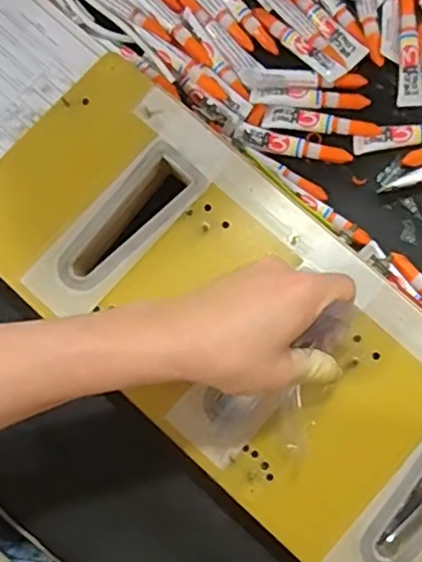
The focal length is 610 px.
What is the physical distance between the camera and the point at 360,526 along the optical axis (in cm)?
36.2

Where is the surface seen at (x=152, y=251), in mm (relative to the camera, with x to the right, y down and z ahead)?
(-37, -19, 402)

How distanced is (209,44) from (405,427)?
300 millimetres

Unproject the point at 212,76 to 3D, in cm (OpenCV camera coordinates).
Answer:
(0.2, -14.6, 44.1)

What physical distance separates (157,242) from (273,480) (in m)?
0.167

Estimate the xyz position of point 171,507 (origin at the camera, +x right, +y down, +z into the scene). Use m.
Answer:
(-0.026, 0.154, 0.416)

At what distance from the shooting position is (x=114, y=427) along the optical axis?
1.382 ft

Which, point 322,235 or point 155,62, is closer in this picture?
point 322,235

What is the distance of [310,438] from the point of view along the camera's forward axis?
0.376m

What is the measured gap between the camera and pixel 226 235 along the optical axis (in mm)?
401

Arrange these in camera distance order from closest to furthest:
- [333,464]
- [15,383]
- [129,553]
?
1. [15,383]
2. [333,464]
3. [129,553]

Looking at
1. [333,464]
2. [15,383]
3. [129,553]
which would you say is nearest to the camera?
[15,383]

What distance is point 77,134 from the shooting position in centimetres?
42.1

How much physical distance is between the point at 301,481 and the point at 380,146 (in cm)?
23.9

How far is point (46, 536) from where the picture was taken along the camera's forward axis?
1.386 ft

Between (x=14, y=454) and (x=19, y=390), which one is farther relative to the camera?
(x=14, y=454)

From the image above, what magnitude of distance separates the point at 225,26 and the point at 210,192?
13.6 centimetres

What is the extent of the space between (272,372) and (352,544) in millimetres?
133

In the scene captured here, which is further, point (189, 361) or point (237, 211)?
point (237, 211)

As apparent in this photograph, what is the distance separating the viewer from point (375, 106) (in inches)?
17.32

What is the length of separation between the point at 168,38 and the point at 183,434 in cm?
27.9

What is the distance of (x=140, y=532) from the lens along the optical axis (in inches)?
16.53

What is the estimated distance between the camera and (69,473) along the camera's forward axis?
1.390 ft
